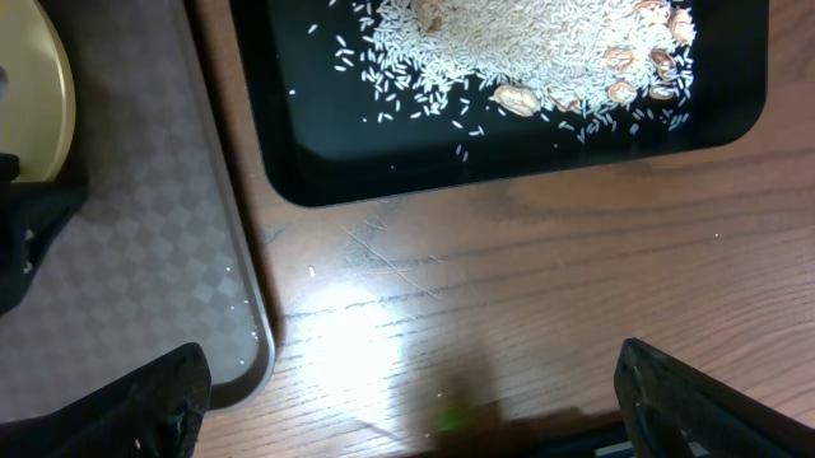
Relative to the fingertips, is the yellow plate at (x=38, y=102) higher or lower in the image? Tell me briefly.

The yellow plate at (x=38, y=102) is higher in the image.

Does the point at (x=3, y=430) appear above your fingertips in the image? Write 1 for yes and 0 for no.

0.

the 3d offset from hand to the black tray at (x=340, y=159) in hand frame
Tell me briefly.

Approximately 4.1 centimeters left, 0.2 centimeters up and 18.2 centimeters forward.

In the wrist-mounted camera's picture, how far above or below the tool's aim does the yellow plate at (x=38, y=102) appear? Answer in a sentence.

Offset is 3.7 centimeters up.

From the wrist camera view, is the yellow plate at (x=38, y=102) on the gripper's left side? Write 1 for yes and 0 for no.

1

